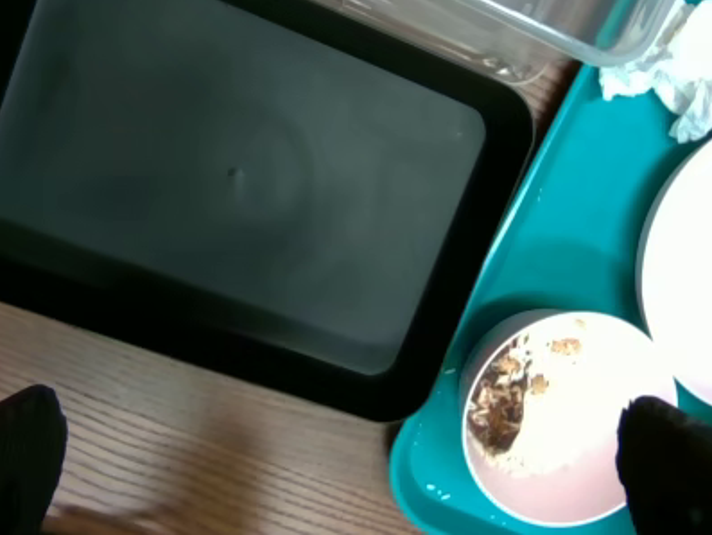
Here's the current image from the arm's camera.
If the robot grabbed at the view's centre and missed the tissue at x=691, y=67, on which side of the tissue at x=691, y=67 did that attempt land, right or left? left
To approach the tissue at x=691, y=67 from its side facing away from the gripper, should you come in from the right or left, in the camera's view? right
